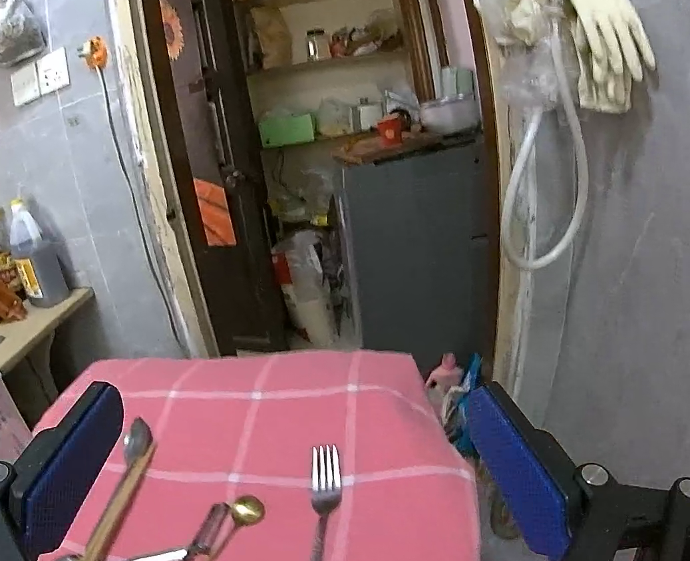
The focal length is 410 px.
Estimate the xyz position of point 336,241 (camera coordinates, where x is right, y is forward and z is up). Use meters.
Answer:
(-0.039, 1.875, 0.176)

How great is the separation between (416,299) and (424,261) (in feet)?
0.396

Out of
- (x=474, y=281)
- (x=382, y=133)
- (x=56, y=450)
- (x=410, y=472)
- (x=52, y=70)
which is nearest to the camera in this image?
(x=56, y=450)

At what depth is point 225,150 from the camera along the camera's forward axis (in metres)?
1.461

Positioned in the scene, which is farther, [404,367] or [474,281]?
[474,281]

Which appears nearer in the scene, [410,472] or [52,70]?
[410,472]

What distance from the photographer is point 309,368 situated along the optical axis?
1.479 feet

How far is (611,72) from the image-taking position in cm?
40.3

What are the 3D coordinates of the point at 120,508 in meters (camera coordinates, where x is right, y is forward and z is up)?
(-0.196, 0.290, -0.211)

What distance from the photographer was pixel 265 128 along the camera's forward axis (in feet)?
5.773

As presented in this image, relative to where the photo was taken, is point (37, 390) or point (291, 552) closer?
point (291, 552)

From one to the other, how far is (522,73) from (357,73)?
1468mm

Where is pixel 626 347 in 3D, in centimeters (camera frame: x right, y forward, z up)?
(47.9, 56.5, -11.3)

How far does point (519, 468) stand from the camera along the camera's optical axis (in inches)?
3.18

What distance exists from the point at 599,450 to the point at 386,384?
22.04 inches

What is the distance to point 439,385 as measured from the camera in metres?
1.307

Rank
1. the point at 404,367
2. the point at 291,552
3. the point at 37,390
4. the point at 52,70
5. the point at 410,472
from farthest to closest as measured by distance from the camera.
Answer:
the point at 37,390, the point at 52,70, the point at 404,367, the point at 410,472, the point at 291,552

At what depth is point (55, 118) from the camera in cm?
65.2

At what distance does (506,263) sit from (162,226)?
715mm

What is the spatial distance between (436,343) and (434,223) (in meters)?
0.397

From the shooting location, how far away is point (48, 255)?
713 millimetres

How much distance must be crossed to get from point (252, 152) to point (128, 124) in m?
0.937

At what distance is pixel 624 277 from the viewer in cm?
56.1
